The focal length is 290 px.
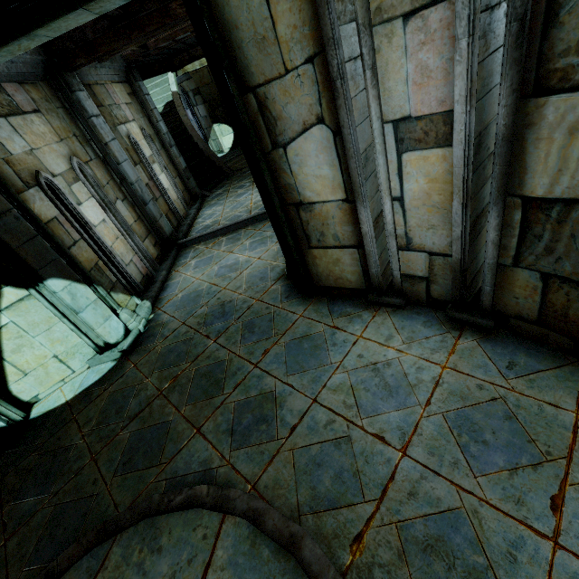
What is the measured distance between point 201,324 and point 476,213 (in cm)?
393

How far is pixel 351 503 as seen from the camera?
2.23 meters

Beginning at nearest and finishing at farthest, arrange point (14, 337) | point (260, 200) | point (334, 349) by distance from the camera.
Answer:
point (334, 349), point (14, 337), point (260, 200)

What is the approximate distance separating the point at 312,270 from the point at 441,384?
2.04 meters

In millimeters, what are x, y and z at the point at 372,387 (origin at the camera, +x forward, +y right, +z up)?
(2898, 829, -983)

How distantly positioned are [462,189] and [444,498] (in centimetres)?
233

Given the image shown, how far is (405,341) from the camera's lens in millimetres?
3186

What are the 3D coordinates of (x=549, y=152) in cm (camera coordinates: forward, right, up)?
(185, 167, 88)

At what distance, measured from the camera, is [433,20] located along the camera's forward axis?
185 centimetres

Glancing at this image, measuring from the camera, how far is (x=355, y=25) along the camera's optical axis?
7.67ft

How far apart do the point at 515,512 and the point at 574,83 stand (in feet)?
8.63

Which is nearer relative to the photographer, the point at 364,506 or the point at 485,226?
the point at 364,506

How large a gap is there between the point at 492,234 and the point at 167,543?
3729 millimetres

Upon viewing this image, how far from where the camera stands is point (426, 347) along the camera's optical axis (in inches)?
120

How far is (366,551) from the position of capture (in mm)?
1995

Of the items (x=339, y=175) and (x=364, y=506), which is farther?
(x=339, y=175)

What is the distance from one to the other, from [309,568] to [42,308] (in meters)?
4.52

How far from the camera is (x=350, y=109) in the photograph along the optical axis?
2482 millimetres

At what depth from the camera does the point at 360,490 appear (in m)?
2.27

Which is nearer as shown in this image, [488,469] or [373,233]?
[488,469]

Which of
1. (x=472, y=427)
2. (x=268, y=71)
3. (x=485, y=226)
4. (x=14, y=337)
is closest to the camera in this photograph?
(x=472, y=427)

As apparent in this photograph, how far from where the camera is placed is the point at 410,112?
2254 millimetres

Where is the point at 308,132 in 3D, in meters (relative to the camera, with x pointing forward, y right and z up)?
(2.78, 0.19, 1.50)
